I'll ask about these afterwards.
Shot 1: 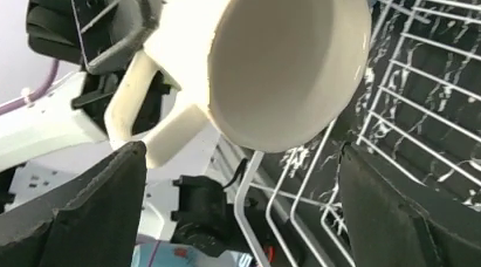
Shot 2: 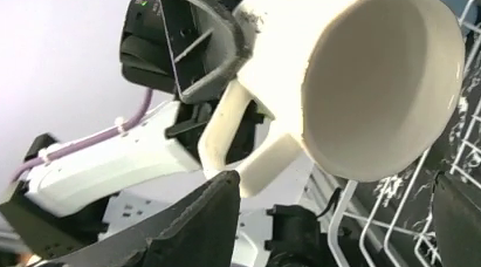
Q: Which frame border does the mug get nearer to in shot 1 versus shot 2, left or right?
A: left
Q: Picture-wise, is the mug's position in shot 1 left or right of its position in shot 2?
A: left
